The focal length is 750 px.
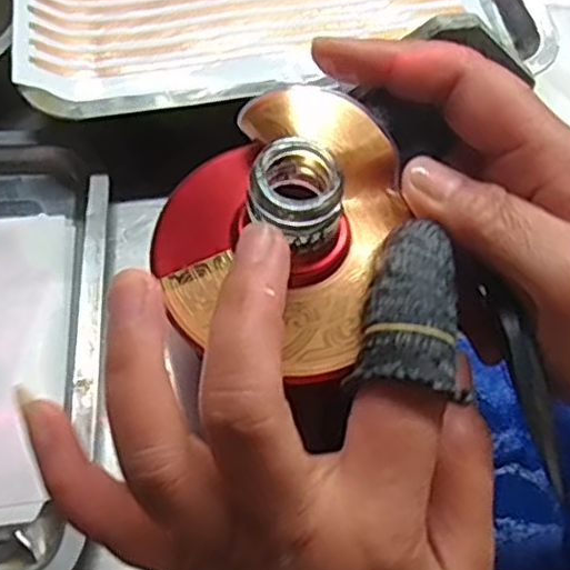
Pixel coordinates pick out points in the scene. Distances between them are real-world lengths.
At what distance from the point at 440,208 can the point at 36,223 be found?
0.890 ft

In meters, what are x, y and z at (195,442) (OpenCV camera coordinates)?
(-0.022, 0.038, 0.181)

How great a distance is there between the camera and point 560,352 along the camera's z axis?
0.702 ft

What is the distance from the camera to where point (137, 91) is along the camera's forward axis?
0.395 m

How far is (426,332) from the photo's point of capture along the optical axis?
195 mm

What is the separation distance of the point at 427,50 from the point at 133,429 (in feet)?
0.443

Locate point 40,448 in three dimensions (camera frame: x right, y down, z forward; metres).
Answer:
(-0.063, 0.042, 0.191)

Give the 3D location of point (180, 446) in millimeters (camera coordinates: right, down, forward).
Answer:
(-25, 38, 179)

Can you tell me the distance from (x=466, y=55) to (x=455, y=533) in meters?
0.137

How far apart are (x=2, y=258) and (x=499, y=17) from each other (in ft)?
1.061

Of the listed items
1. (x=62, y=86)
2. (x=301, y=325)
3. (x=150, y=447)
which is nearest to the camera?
(x=150, y=447)

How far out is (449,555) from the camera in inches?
8.47

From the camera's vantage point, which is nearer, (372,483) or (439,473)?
(372,483)

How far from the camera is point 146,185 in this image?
0.417 metres

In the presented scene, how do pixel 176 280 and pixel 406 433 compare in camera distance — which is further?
pixel 176 280

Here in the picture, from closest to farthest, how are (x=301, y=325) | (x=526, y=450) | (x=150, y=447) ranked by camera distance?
(x=150, y=447), (x=301, y=325), (x=526, y=450)

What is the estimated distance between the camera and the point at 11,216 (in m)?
0.417

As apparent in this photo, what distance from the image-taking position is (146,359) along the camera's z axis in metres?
0.181

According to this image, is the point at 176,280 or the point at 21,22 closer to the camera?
the point at 176,280

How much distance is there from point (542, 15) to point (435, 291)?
307 mm

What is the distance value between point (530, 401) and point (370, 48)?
0.113m

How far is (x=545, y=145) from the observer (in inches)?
8.32

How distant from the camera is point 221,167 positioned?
230mm
